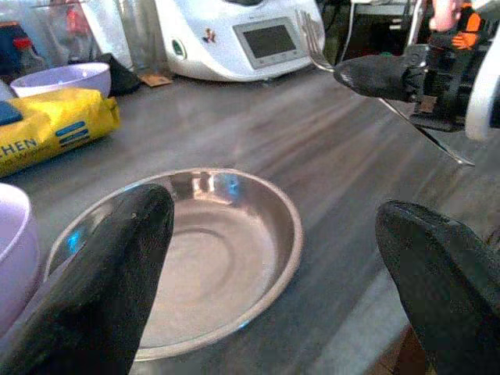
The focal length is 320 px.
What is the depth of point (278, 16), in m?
0.56
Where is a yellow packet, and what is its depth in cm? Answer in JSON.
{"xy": [65, 119], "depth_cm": 34.5}
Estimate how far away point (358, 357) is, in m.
0.16
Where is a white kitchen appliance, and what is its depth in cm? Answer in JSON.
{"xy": [242, 41], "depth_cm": 52.1}
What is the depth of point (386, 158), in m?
0.31
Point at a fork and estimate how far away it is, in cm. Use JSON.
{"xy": [309, 38], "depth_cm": 57.7}
